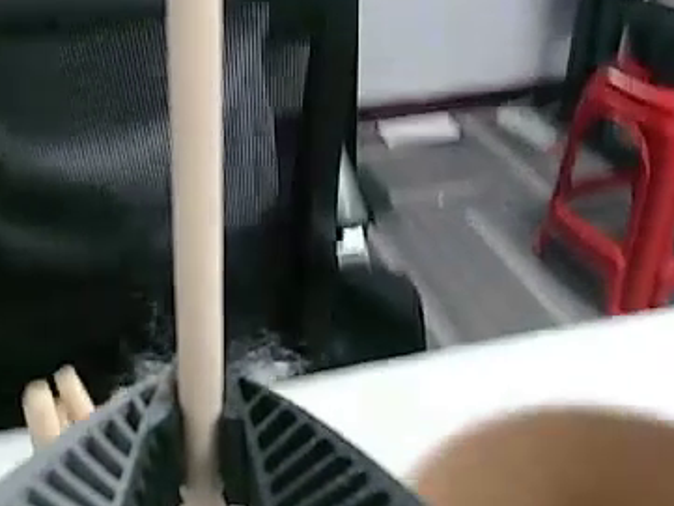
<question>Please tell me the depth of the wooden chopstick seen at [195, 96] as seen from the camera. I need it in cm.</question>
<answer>10</answer>
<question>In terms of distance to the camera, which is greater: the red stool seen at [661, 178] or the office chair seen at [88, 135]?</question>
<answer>red stool</answer>
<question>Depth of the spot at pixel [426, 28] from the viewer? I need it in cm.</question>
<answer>221</answer>
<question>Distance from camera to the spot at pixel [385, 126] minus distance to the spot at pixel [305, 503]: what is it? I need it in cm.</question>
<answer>217</answer>
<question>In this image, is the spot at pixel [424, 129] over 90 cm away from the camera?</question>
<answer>Yes.</answer>
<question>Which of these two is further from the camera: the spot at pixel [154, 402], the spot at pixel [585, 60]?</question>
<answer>spot at pixel [585, 60]</answer>
